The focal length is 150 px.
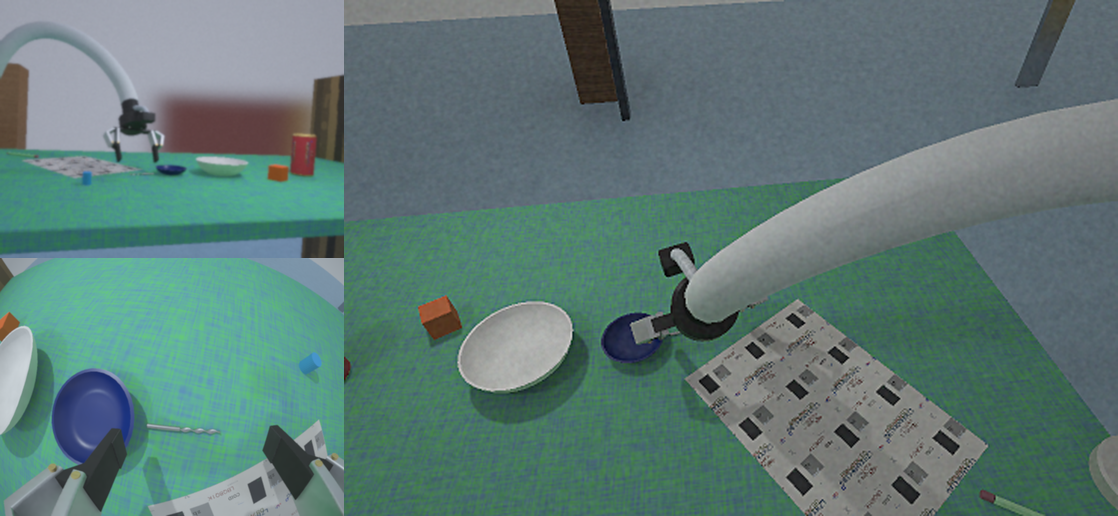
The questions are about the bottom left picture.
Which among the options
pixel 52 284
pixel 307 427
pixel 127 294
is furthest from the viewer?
pixel 52 284

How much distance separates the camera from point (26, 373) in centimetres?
10.5

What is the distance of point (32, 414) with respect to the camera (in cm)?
13.2

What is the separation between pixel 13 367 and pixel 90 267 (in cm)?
22.6

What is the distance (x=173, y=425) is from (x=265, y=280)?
28.7 centimetres

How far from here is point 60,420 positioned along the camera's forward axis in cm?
11.8

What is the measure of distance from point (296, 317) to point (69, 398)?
0.319m

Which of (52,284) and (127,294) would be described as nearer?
(127,294)

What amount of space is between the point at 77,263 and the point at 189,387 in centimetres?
37.6

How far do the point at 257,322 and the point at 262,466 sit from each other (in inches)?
6.52

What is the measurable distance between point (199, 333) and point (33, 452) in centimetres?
23.5

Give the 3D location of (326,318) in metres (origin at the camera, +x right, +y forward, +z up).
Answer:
(0.311, 0.176, 0.142)

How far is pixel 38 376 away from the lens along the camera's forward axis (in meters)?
0.145

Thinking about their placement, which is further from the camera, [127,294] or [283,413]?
[127,294]

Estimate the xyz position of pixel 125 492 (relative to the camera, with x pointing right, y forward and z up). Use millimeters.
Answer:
(-43, 111, -93)

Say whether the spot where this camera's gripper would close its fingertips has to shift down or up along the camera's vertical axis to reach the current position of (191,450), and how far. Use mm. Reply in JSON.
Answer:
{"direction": "down", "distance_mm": 18}

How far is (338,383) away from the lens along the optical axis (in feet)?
0.444

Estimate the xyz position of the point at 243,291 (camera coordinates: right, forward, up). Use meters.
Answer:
(0.102, 0.179, 0.141)

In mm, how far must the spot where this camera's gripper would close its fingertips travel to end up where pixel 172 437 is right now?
39

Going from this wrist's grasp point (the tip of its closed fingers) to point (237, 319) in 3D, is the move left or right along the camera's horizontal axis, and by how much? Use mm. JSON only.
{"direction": "right", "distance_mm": 62}

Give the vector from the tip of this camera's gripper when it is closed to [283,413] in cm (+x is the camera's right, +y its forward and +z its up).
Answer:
(9.7, 3.7, 0.8)

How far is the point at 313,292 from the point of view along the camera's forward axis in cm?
20.1

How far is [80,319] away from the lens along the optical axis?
16.7 centimetres

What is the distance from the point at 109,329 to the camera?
0.159 m

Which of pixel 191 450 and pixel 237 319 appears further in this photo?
pixel 237 319

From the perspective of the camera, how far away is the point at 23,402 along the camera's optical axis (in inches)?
4.18

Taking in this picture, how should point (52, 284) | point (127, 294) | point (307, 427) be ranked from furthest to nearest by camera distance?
point (52, 284)
point (127, 294)
point (307, 427)
